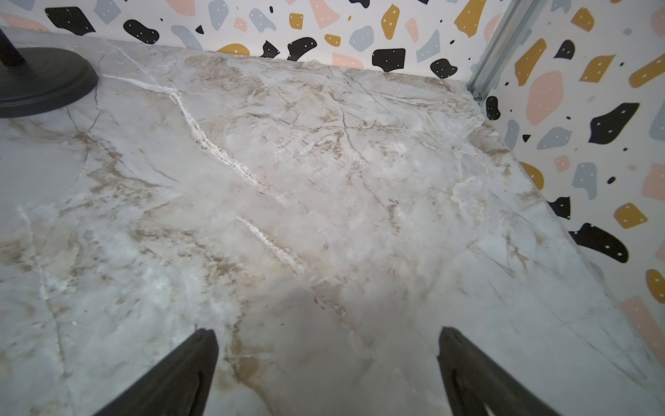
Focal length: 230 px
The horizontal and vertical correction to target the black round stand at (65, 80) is 27.8 centimetres to the left and 8.9 centimetres up.
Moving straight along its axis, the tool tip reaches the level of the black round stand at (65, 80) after 20.9 centimetres.
